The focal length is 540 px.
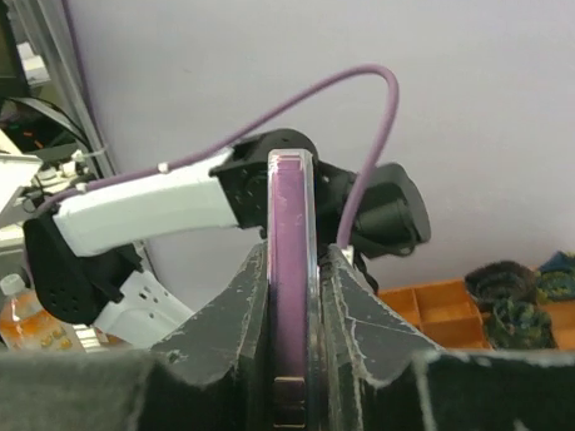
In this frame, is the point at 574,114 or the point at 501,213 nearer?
the point at 574,114

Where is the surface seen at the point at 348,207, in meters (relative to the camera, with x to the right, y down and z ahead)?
(0.048, -0.007, 0.424)

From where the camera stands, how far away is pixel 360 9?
27.02 inches

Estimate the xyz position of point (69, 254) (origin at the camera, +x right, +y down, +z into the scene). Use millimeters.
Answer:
(-205, 37, 517)

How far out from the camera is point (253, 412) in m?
0.08

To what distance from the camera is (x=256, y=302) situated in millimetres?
101

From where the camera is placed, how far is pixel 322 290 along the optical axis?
11.8 centimetres

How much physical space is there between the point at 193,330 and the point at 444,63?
2.288ft

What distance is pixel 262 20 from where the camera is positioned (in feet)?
2.32

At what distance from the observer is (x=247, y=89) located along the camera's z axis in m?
0.76

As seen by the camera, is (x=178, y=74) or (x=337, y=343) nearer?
(x=337, y=343)

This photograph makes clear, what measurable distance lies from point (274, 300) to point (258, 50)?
0.66m

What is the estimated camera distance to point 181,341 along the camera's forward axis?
0.08 metres

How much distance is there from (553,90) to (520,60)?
0.212 feet

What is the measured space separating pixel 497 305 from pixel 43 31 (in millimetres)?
717

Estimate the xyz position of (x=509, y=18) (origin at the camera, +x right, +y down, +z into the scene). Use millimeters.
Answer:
(284, -253, 673)

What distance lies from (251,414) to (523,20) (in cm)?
72.6

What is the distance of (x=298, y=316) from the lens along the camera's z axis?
114 millimetres

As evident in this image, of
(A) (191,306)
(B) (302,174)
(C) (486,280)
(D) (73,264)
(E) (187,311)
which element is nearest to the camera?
(B) (302,174)

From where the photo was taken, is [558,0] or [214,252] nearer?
[558,0]

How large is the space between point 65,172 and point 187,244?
0.28m

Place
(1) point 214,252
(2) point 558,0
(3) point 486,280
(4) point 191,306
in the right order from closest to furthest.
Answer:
1. (2) point 558,0
2. (3) point 486,280
3. (1) point 214,252
4. (4) point 191,306

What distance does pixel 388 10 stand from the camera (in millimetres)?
684
